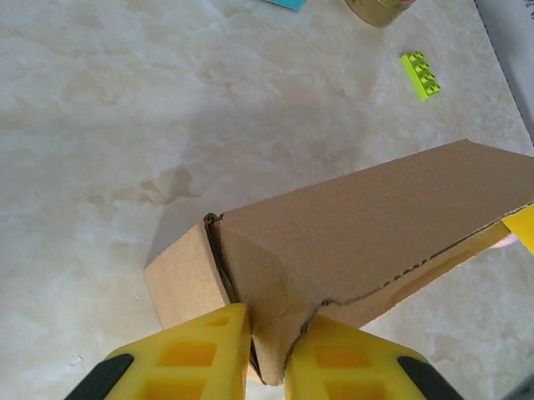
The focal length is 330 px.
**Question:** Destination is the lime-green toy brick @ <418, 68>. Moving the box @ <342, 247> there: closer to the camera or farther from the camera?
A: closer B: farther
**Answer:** B

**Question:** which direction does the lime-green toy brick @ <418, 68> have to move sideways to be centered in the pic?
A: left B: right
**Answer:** A

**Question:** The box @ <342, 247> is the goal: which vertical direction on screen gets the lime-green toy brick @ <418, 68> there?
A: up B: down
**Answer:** B

